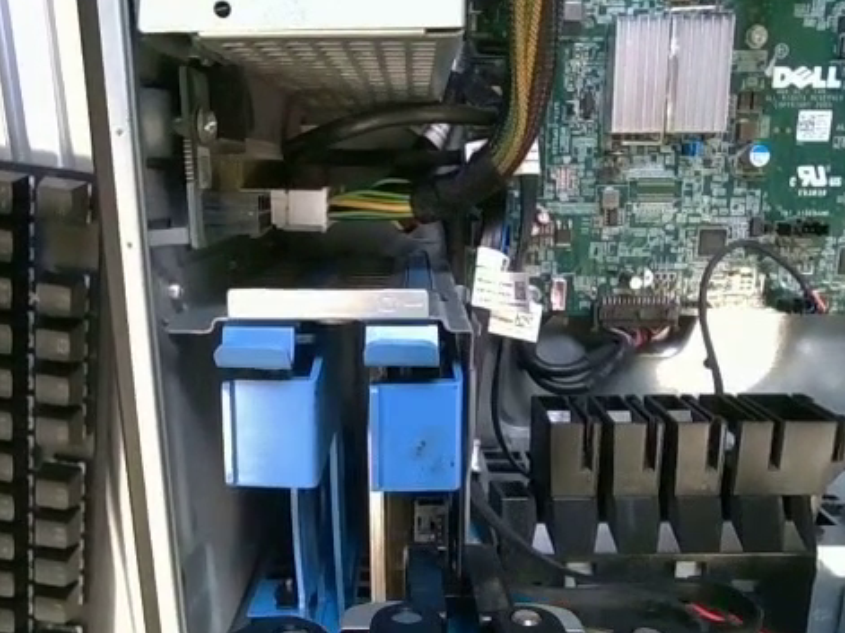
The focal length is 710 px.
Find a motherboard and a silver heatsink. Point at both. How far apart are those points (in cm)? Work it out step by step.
Motherboard: at (743, 95), depth: about 27.4 cm
Silver heatsink: at (671, 70), depth: about 26.4 cm
Difference in the image plane: about 3.2 cm
Depth difference = 27.4 - 26.4 = 1.0 cm
Straight-line distance = sqrt(difference in the image plane^2 + depth difference^2) = sqrt(3.2^2 + 1.0^2) = 3.4 cm
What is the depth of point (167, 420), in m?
0.155
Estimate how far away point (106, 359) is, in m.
0.314
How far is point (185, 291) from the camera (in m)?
0.164
